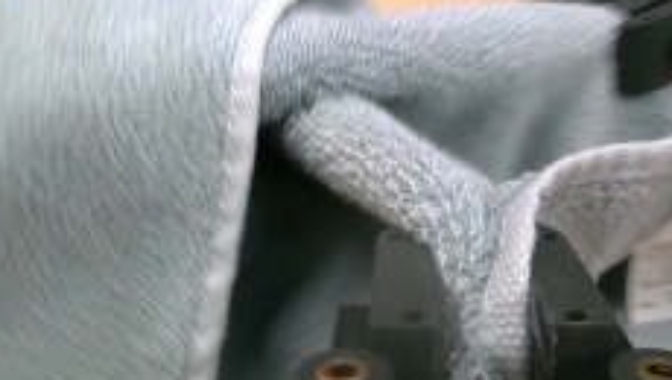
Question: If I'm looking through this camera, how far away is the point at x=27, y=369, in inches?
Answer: 5.5 inches

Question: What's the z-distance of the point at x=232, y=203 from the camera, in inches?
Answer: 4.4 inches

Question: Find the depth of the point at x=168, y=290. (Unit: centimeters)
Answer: 12.5 centimeters

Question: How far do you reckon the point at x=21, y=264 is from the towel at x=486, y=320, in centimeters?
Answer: 9.4 centimeters

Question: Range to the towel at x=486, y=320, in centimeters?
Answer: 9.2 centimeters

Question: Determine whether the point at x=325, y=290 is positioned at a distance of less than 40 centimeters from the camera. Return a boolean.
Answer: true

